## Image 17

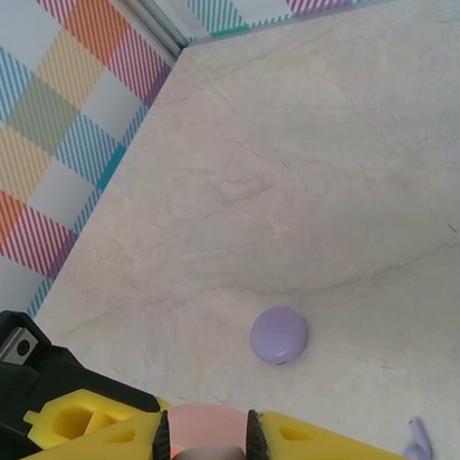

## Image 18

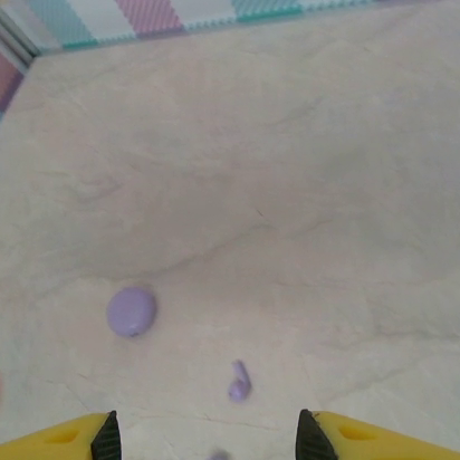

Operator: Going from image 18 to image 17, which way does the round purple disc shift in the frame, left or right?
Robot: Right.
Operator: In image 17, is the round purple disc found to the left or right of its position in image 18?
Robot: Right.
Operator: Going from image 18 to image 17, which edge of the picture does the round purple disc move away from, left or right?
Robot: Left.
